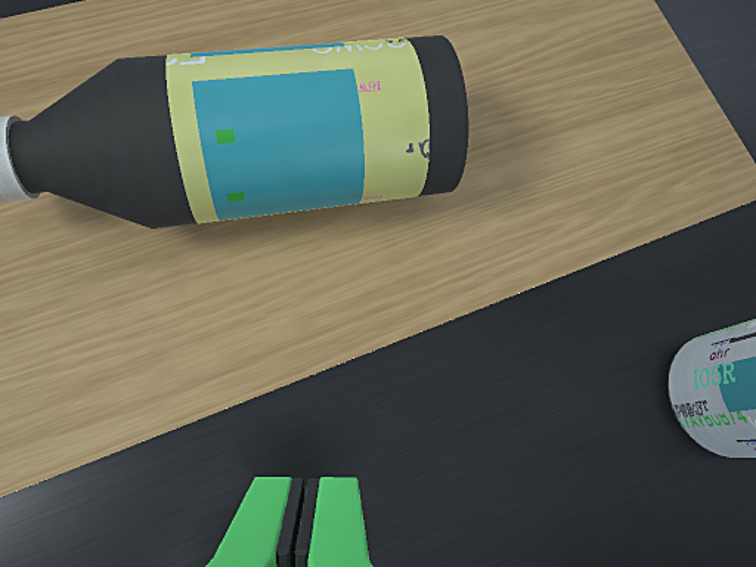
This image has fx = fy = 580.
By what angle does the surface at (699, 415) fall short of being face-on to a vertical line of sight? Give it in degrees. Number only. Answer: 90
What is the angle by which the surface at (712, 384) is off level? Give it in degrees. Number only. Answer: 90
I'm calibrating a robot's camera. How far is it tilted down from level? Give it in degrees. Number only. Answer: 71
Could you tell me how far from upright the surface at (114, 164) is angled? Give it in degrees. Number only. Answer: 42
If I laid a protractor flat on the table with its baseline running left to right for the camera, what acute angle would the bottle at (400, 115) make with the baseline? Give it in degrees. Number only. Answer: 11
